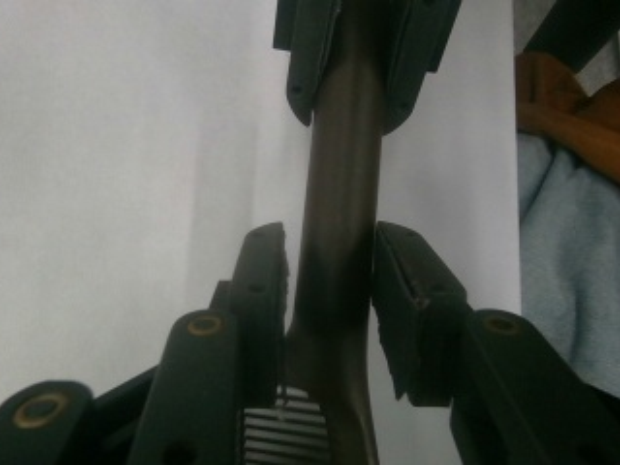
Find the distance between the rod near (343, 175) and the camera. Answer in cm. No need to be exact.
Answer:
Estimated at 9 cm.
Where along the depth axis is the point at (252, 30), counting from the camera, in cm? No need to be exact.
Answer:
18 cm from the camera.
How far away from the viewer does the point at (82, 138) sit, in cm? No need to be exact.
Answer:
15 cm, roughly.
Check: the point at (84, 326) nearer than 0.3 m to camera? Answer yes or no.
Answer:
yes
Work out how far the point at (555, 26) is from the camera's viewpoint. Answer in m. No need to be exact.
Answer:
Somewhere near 0.39 m.
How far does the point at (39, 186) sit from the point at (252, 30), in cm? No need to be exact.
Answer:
Straight line: 11 cm.
